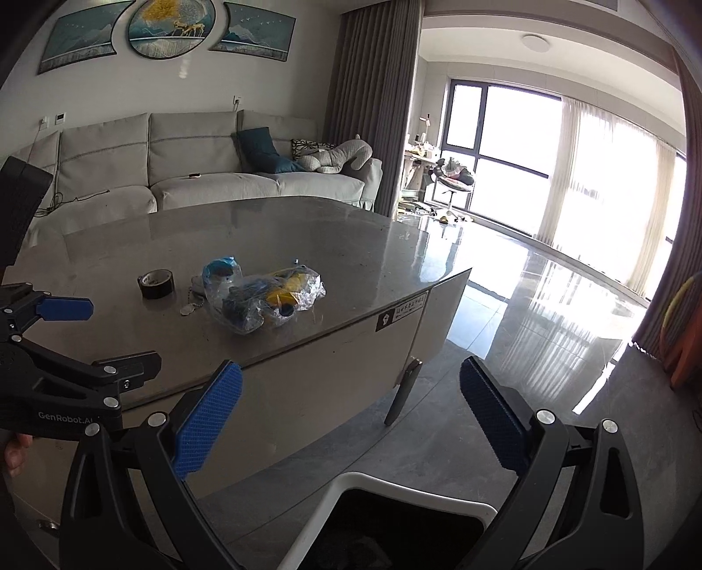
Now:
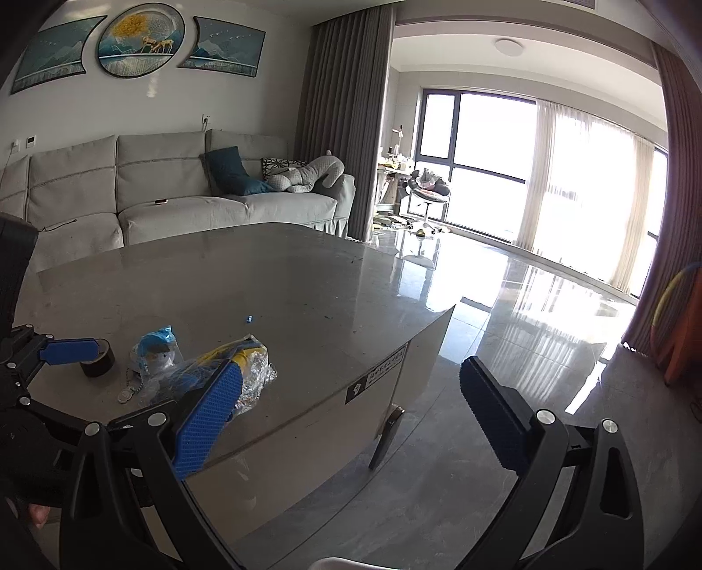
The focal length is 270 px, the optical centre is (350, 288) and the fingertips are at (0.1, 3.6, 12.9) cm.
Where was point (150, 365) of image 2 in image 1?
[214, 285]
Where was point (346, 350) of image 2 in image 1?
[378, 286]
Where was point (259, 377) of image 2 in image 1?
[313, 289]
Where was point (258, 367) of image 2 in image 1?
[312, 283]
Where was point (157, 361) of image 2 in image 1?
[220, 283]
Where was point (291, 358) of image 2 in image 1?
[333, 288]
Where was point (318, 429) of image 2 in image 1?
[351, 350]
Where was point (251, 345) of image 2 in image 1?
[304, 271]
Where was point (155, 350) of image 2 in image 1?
[220, 272]
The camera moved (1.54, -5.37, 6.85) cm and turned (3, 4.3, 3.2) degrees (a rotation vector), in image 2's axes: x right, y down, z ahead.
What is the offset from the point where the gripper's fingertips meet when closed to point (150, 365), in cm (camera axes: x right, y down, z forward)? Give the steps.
Match in image 1: (214, 285)
Lens distortion: too large to triangulate
Depth ≈ 20.0 cm
Right of the camera ≈ -19.4 cm
Down from the camera ≈ 7.4 cm
Offset = (right, down, depth) - fingertips = (-19.4, 7.4, 20.0) - (0.1, 3.6, 12.9) = (-19.5, 3.8, 7.1) cm
Would the fingertips close on that exact spot? no
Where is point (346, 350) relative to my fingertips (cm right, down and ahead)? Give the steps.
Match in image 1: (378, 286)
Lens distortion: small
Corrected for the turn = (378, 286) rotated by (-3, -4.3, -3.2) degrees = (358, 299)
Parallax in y = 299 - 350 = -51 px
Pixels from centre = 299 - 288 = 11 px
Depth = (focal length * move down - pixels from centre * move ahead) / parallax = (270 * (-5.37) - 11 * 6.85) / (-51) = (-1449.9 - 75.35) / (-51) = -1525.25 / (-51) = 29.9 cm
Right of the camera = (x - centre x) * depth / focal length = (346 - 350) * 29.9 / 270 = -0.4 cm
Down from the camera = (y - centre y) * depth / focal length = (350 - 288) * 29.9 / 270 = 6.9 cm
Offset = (right, down, depth) - fingertips = (-0.4, 6.9, 29.9) - (0.1, 3.6, 12.9) = (-0.5, 3.3, 17.0) cm
Would the fingertips close on that exact spot? no
